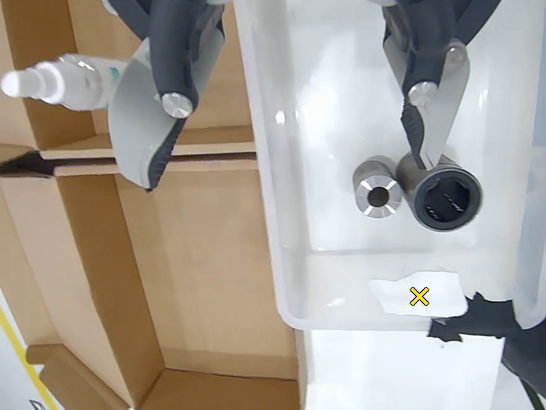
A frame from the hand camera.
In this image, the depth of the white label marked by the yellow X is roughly 24.7 cm.
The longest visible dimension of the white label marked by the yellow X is 7.3 cm.
